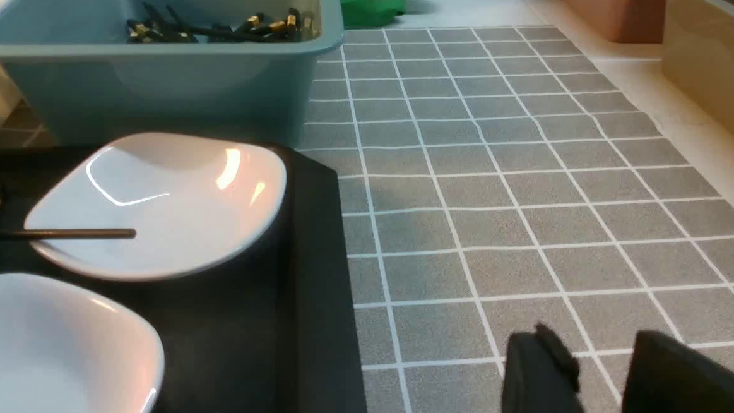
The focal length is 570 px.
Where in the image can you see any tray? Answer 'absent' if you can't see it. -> [315, 269]
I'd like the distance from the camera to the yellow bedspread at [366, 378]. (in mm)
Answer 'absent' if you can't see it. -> absent
